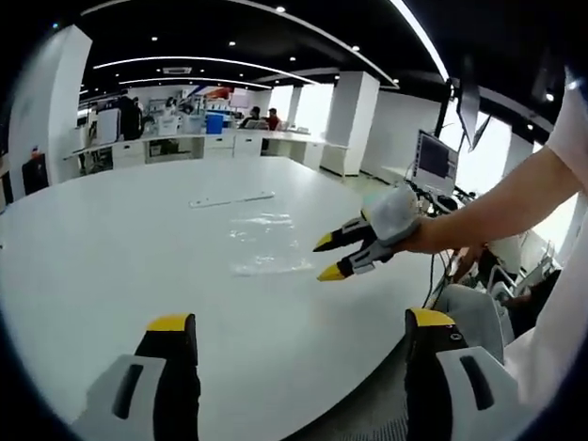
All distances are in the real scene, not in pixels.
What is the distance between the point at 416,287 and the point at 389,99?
525.3 cm

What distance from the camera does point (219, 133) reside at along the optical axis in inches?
87.77

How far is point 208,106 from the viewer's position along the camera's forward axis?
5.287m

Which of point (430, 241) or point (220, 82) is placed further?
point (220, 82)

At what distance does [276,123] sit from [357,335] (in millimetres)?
4792

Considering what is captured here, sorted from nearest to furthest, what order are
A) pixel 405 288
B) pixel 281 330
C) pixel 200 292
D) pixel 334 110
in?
pixel 281 330 < pixel 200 292 < pixel 405 288 < pixel 334 110

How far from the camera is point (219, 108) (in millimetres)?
5421

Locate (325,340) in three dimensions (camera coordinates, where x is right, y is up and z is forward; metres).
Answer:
(0.047, -0.179, 0.255)

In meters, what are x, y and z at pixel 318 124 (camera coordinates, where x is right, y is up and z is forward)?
(0.658, 2.632, 4.999)

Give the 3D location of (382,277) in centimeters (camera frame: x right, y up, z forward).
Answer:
(19.8, -12.9, 40.4)

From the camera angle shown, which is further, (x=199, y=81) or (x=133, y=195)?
(x=199, y=81)

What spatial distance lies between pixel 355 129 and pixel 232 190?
4.030 m

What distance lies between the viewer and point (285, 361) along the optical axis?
8.53 inches

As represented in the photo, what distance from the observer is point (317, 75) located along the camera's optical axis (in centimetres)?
469.0

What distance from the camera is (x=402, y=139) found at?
3.969 metres

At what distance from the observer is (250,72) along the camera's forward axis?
5.128m

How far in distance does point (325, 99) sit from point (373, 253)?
5724mm

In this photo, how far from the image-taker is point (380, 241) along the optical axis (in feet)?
0.848

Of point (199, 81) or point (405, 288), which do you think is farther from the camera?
point (199, 81)

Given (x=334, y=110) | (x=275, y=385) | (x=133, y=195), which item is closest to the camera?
(x=275, y=385)

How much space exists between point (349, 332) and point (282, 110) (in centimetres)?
657.7

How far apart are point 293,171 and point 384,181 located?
14.455 feet

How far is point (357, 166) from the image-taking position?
14.727 feet
